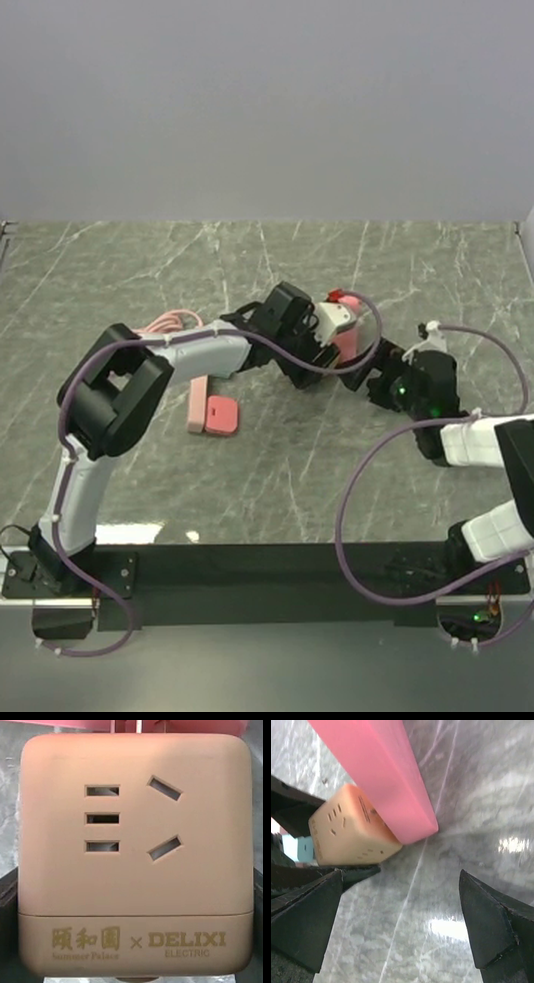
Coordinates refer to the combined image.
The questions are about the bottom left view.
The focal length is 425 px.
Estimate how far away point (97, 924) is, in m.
0.095
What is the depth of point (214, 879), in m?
0.097
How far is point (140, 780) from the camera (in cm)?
9.8
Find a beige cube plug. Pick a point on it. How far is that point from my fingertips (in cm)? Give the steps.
Where the fingertips would meet: at (145, 863), depth ≈ 14.9 cm
Beige cube plug: at (136, 842), depth ≈ 9.7 cm
Ahead = object depth - fingertip depth = 9.7 - 14.9 = -5.2 cm
Right of the fingertips ≈ 0.0 cm
Down from the fingertips ≈ -1.1 cm
Distance = √(ahead² + right² + down²) = √((-5.2)² + 0.0² + (-1.1)²) = 5.3 cm
